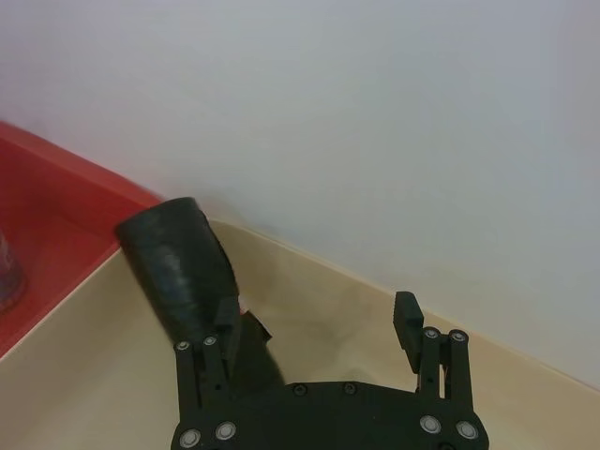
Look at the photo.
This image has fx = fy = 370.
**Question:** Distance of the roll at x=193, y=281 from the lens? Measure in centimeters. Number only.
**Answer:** 17.7

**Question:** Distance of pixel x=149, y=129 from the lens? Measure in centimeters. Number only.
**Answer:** 23.7

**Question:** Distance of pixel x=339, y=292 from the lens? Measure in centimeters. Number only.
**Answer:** 24.0

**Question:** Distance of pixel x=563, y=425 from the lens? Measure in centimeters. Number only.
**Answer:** 23.4

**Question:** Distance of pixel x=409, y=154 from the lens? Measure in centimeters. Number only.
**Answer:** 17.8

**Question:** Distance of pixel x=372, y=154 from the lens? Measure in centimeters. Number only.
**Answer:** 18.6

